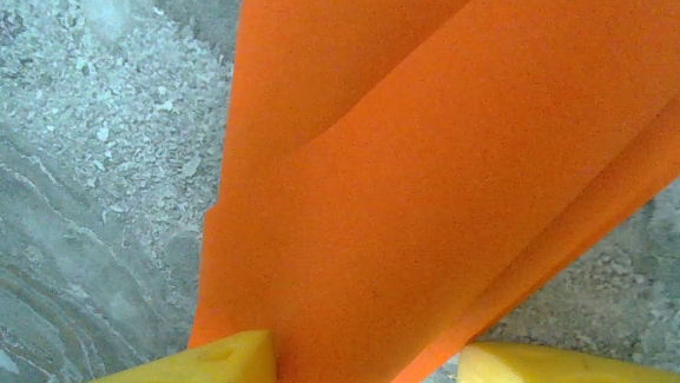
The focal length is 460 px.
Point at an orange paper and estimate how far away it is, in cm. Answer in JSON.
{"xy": [460, 101], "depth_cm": 7.0}
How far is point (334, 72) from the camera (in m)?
0.076
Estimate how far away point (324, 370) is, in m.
0.093
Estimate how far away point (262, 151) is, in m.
0.085
